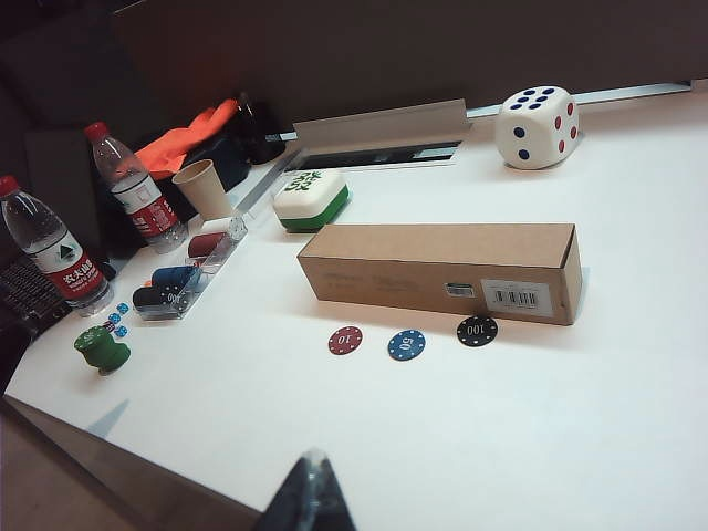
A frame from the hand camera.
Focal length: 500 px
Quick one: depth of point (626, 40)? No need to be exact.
Looks like 68 cm.

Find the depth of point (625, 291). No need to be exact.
Its depth is about 46 cm.

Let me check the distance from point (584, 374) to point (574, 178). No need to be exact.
30 cm

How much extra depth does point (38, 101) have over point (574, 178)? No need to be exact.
Point (38, 101) sits 79 cm further back.

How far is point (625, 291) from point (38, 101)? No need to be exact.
About 157 cm, straight-line.

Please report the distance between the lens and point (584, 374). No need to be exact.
Point (584, 374) sits about 41 cm away.

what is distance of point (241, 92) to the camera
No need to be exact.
About 106 cm.

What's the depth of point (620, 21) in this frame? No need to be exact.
Estimated at 66 cm.

